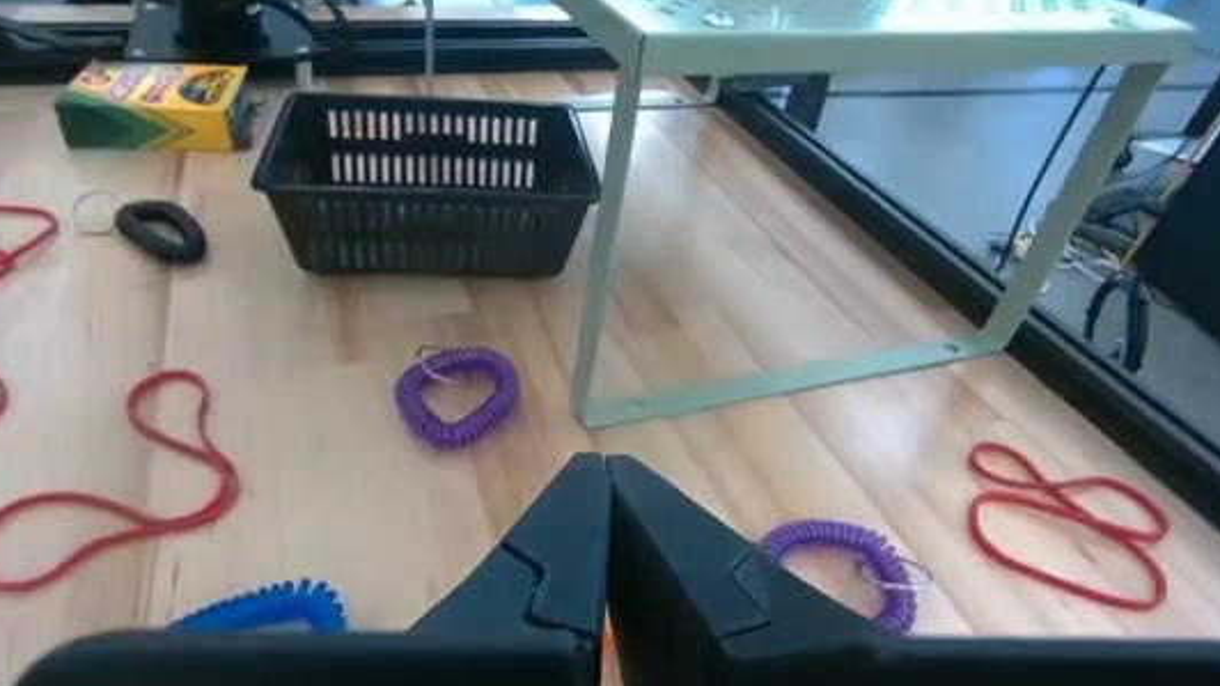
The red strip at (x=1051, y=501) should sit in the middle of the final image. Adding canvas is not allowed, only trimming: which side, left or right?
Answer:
Left.
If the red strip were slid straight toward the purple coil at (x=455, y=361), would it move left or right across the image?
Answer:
Left.
